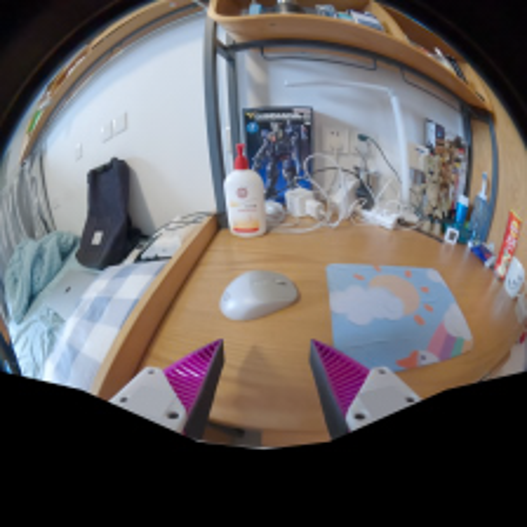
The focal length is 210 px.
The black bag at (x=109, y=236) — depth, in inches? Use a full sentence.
Measured from the camera, the black bag at (x=109, y=236) is 25.2 in away.
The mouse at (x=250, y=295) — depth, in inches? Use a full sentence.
Measured from the camera, the mouse at (x=250, y=295) is 10.7 in away.
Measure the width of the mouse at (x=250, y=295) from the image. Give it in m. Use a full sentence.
From the image, the width of the mouse at (x=250, y=295) is estimated at 0.064 m.
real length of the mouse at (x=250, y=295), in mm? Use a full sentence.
The physical length of the mouse at (x=250, y=295) comes to roughly 103 mm.
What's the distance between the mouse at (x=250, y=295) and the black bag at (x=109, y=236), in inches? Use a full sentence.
Between the mouse at (x=250, y=295) and the black bag at (x=109, y=236), the distance is 28.2 in.
